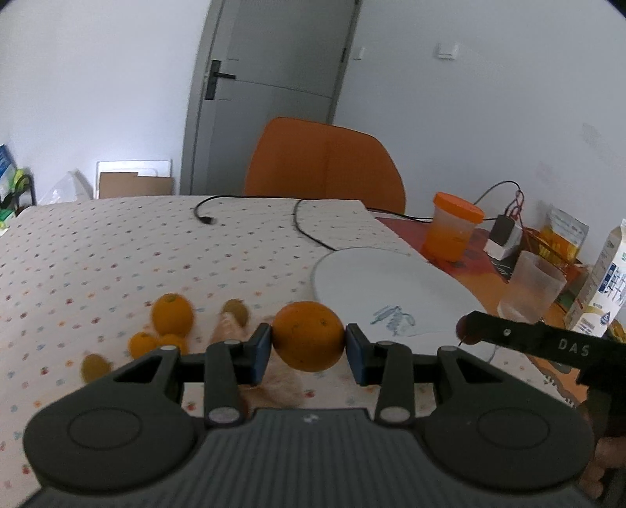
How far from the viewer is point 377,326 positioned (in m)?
0.291

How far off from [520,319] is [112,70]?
1884mm

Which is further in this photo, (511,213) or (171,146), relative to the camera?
(171,146)

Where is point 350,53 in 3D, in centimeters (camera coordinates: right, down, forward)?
(24.3, -129.2, 146.1)

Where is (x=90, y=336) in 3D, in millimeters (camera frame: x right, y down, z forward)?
(-191, 65, 192)

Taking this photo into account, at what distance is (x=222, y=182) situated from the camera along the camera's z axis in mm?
1646

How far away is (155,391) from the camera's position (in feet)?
0.207

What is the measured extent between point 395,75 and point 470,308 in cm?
130.5

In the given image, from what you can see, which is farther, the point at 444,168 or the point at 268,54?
the point at 268,54

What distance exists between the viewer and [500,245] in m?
0.592

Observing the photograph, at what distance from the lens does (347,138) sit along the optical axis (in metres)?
0.801

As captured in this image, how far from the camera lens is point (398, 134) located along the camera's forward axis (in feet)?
3.975

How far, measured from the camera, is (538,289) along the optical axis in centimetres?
30.9

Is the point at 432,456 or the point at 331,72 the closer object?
the point at 432,456

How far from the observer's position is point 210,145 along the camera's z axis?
150.1cm

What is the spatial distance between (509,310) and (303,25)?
1765mm

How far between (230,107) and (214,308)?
1524 millimetres

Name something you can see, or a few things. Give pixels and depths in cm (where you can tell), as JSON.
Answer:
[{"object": "white plate", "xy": [394, 289], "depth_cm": 35.0}, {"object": "black cable", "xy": [302, 232]}, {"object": "orange chair", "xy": [324, 164], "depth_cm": 78.9}, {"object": "milk carton", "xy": [602, 281]}, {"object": "dotted tablecloth", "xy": [117, 249], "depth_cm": 30.6}, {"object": "clear plastic cup", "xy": [532, 287]}]
